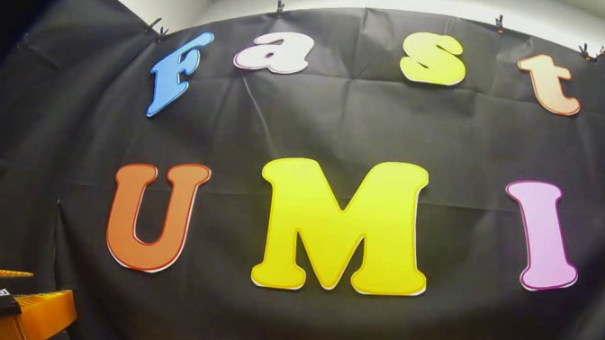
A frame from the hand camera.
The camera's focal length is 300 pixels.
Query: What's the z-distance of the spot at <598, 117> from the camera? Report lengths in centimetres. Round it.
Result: 54 cm
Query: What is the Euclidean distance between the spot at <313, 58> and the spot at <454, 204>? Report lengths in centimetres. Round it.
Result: 63 cm
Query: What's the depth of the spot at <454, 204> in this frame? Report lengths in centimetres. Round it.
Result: 57 cm
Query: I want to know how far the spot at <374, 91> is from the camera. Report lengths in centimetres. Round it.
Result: 74 cm
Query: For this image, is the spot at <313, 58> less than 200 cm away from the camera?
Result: yep
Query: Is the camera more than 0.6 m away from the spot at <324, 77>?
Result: yep
